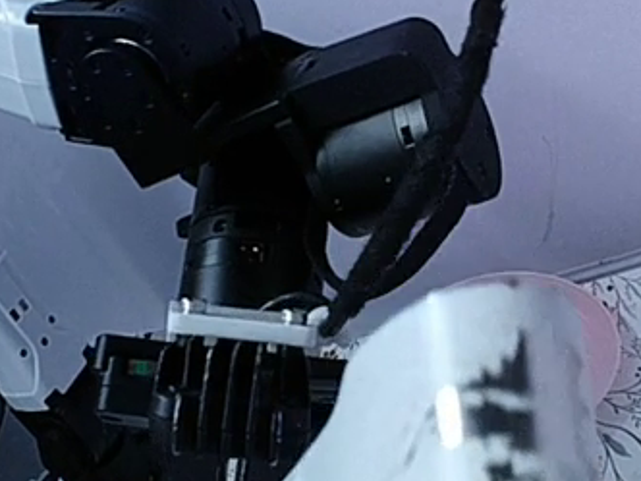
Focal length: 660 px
### Range to the point at [12, 64]? Use cm.
approx. 24.2 centimeters

### Camera distance of the point at [632, 474]? Use cm.
approx. 41.7 centimeters

### So how far is the point at [338, 225] from the point at [263, 315]? Use cm.
approx. 8.8 centimeters

### I need the depth offset of the point at [493, 259] relative to the point at [263, 315], please. Use cm.
approx. 50.3 centimeters

### I'd like the distance from the camera to the point at [29, 89]. Use cm.
approx. 24.5 centimeters

### Let me know the depth of the point at [338, 225]. Use cm.
approx. 24.3 centimeters

### Does the point at [593, 267] lie beyond 86 centimeters of the camera? True or false?
false

